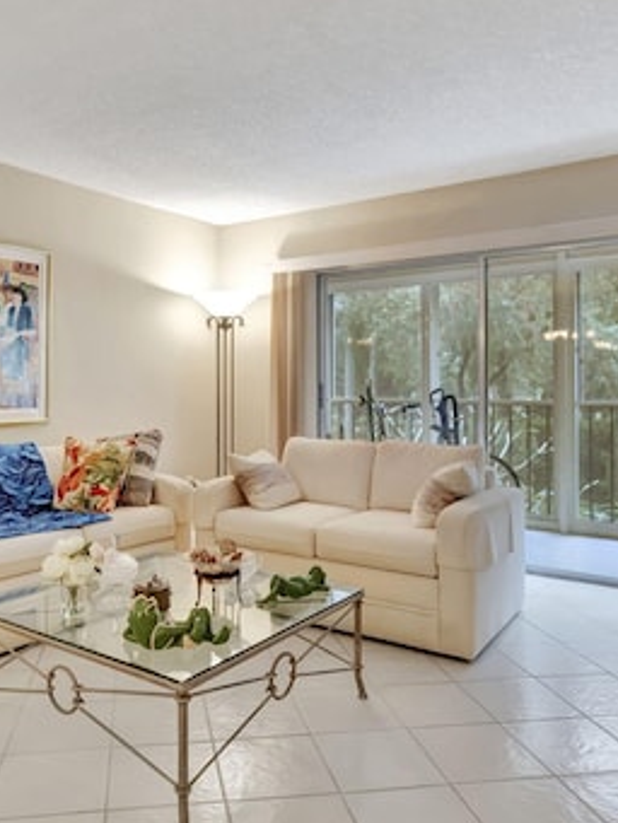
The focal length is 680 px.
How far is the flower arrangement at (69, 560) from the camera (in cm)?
227.5
